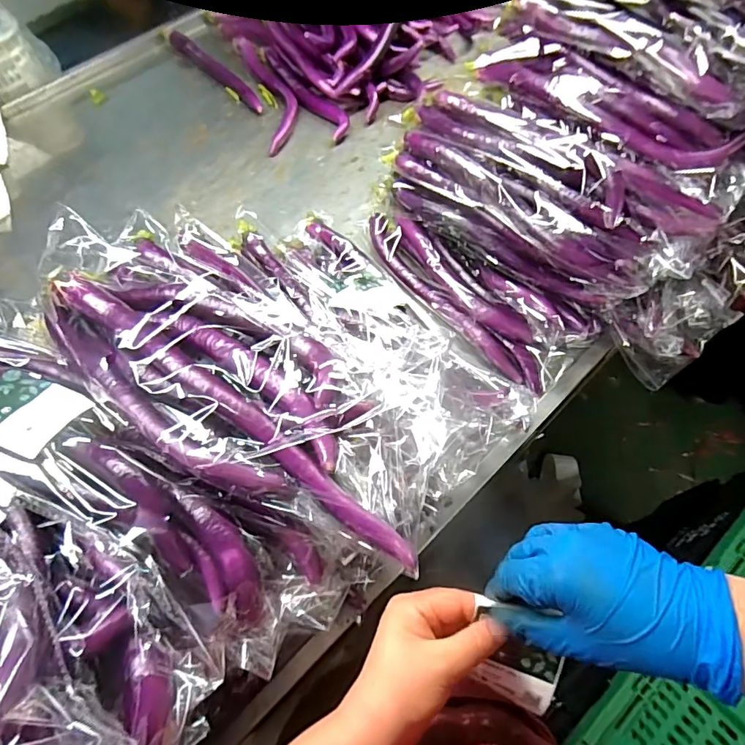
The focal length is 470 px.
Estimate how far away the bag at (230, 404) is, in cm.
37.4
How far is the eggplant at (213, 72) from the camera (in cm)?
94.0
